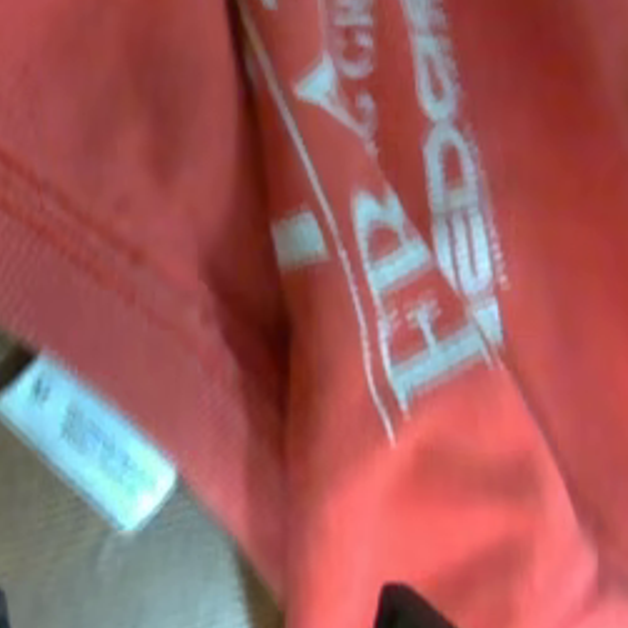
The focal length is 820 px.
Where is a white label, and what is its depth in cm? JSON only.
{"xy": [66, 424], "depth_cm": 13.5}
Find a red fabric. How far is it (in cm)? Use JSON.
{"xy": [606, 106], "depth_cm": 19.5}
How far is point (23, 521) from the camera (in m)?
0.13
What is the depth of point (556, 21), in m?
0.19
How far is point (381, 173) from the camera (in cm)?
15.3
